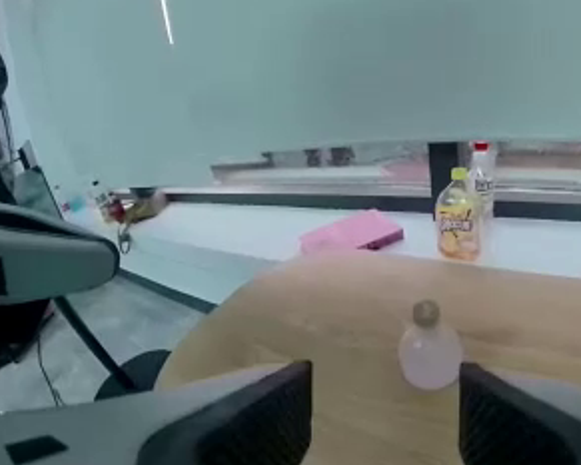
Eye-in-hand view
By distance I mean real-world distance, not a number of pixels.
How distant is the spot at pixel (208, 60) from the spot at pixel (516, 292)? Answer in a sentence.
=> They're about 1018 mm apart.
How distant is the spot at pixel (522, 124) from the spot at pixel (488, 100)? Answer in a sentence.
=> They're about 90 mm apart.
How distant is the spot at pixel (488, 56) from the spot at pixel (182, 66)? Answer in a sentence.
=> They're about 939 mm apart.
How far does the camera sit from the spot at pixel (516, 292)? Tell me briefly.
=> Looks like 389 mm.
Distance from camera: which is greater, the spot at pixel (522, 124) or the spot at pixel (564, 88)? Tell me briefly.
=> Probably the spot at pixel (522, 124).
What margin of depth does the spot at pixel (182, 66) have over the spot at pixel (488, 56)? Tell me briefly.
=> 513 mm.
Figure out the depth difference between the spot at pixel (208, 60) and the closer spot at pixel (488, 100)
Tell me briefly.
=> Around 389 mm deeper.
